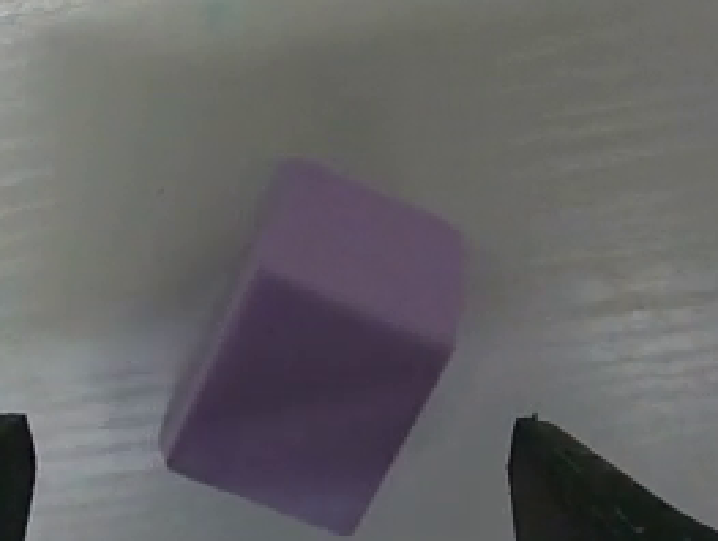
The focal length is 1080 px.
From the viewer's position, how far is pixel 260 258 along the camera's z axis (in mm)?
146

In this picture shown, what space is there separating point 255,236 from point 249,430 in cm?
3.1

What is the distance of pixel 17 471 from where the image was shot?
0.465 feet

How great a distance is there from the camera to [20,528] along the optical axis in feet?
0.47

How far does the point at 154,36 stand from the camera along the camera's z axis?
15.3cm

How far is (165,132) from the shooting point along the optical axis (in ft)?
0.52

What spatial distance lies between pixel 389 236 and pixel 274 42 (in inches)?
1.27

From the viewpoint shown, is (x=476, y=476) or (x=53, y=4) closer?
(x=53, y=4)

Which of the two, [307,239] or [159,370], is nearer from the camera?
[307,239]

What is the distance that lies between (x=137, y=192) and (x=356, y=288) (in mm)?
39

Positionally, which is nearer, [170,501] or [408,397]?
[408,397]

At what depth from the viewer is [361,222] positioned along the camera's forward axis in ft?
0.51

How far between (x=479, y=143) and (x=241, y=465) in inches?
2.32

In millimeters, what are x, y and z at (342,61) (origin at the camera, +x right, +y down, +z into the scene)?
(-3, -30, 156)

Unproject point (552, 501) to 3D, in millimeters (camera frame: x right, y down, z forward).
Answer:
(22, 27, 124)

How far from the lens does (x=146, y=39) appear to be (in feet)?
0.50

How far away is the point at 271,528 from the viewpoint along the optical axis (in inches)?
7.11
